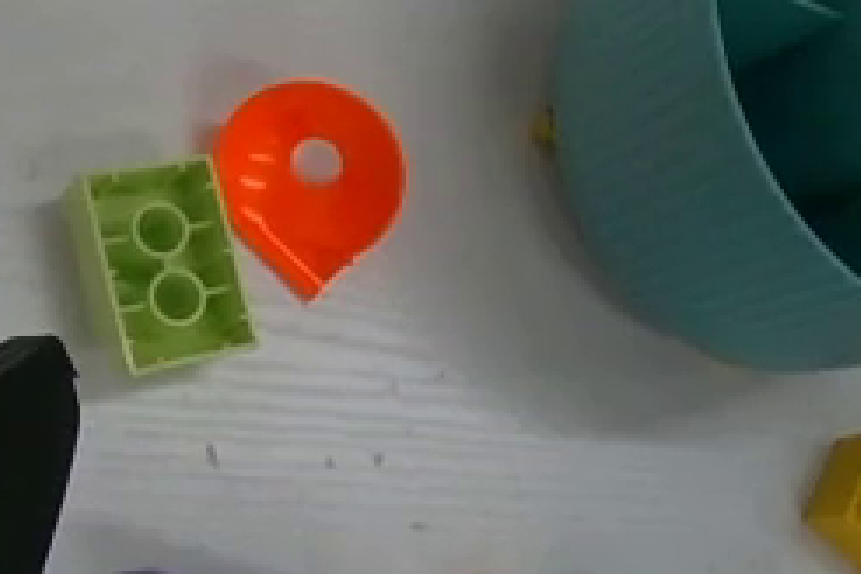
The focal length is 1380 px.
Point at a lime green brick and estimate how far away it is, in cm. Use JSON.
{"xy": [152, 239], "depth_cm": 32.3}
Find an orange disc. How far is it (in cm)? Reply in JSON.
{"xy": [309, 159], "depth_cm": 35.8}
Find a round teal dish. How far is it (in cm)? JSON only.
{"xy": [838, 117], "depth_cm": 35.0}
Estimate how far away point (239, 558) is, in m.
0.326
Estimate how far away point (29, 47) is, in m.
0.331
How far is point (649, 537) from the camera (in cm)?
38.6
